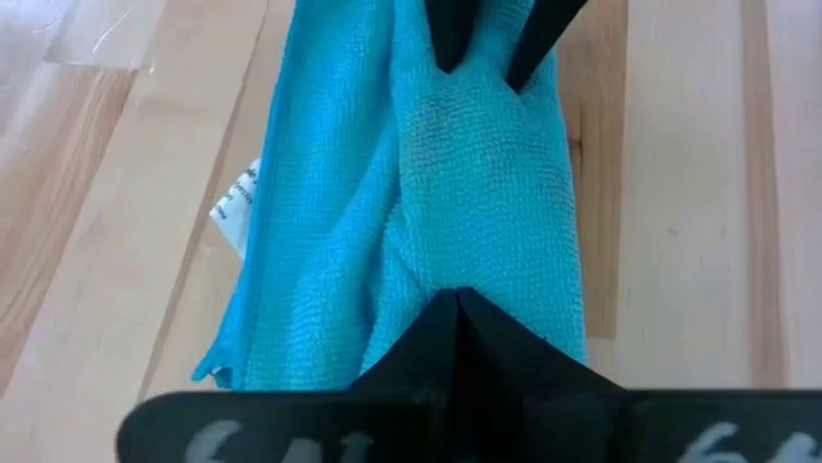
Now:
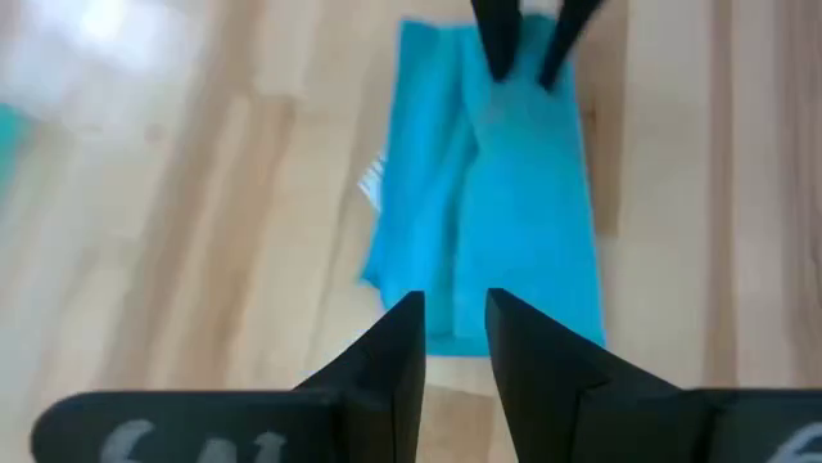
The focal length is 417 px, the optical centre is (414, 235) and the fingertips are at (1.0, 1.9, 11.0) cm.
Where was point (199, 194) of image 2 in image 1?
out of view
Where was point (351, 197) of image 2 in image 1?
[202, 238]
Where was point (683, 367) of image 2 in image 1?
out of view
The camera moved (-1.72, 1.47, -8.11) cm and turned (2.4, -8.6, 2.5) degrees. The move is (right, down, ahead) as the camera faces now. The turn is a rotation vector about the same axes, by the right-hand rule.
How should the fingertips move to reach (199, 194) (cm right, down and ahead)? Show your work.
Same point in image 1: out of view, so can't triangulate
Estimated depth ≈ 25.0 cm
Right of the camera = (x − centre x) × depth / focal length = (199 − 414) × 25.0 / 417 = -12.9 cm
Down from the camera = (y − centre y) × depth / focal length = (194 − 235) × 25.0 / 417 = -2.5 cm
From the fingertips = (right, down, depth) − fingertips = (-12.9, -2.5, 25.0) − (1.0, 1.9, 11.0) = (-13.9, -4.4, 14.0) cm
Between the fingers? no
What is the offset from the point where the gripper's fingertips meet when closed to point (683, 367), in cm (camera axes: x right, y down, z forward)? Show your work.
Same point in image 1: out of view, so can't triangulate
Estimated depth ≈ 16.7 cm
Right of the camera = (x − centre x) × depth / focal length = (683 − 414) × 16.7 / 417 = 10.8 cm
Down from the camera = (y − centre y) × depth / focal length = (367 − 235) × 16.7 / 417 = 5.3 cm
From the fingertips = (right, down, depth) − fingertips = (10.8, 5.3, 16.7) − (1.0, 1.9, 11.0) = (9.8, 3.4, 5.7) cm
Between the fingers? no
